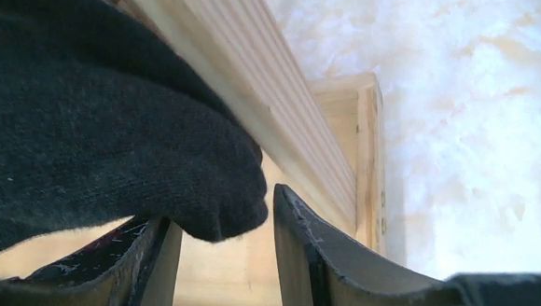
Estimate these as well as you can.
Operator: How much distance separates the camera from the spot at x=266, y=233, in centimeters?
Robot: 39.2 cm
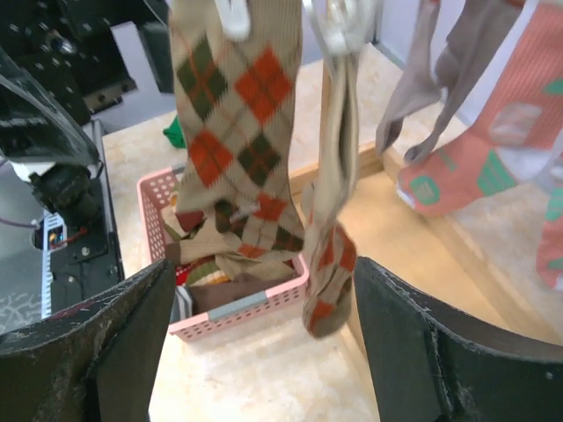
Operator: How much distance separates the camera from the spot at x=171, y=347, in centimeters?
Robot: 55.2 cm
